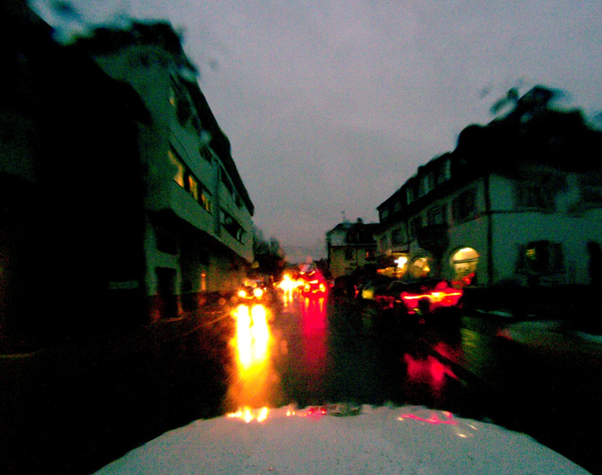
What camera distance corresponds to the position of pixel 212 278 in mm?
23379

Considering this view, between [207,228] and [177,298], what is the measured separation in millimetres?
4726

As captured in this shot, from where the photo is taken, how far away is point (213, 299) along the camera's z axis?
921 inches

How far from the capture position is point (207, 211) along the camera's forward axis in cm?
1962

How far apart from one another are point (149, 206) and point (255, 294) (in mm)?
11922

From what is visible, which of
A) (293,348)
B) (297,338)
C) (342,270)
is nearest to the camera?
(293,348)

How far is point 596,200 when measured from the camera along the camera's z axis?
20639mm

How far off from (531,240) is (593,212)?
13.6ft

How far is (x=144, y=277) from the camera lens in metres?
13.1

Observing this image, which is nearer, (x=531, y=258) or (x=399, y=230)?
(x=531, y=258)

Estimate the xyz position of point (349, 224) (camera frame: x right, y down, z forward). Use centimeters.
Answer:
(789, -204, 5448)

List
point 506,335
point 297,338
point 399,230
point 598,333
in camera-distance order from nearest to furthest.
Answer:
point 598,333 → point 506,335 → point 297,338 → point 399,230

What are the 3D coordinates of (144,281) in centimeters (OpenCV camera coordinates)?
(-587, 170, 1312)

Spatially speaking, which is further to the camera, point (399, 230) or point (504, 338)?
point (399, 230)

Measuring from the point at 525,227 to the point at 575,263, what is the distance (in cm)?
360

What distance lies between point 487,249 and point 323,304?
1704 cm

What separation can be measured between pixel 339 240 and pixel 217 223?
30.7 metres

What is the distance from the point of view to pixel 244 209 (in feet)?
118

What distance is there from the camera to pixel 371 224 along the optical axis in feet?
178

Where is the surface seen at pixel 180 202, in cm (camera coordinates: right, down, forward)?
(-495, -136, 1468)

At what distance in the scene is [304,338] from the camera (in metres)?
8.41

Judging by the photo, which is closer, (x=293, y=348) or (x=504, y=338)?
(x=504, y=338)

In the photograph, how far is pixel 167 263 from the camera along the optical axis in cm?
1529
